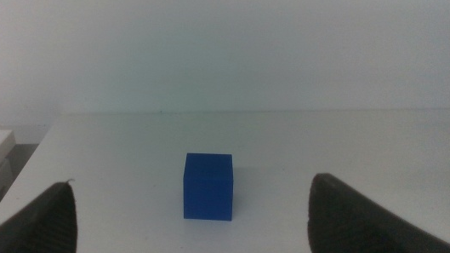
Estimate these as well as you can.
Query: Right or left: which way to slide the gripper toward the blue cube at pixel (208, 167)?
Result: Right
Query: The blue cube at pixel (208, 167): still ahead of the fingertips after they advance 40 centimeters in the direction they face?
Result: No
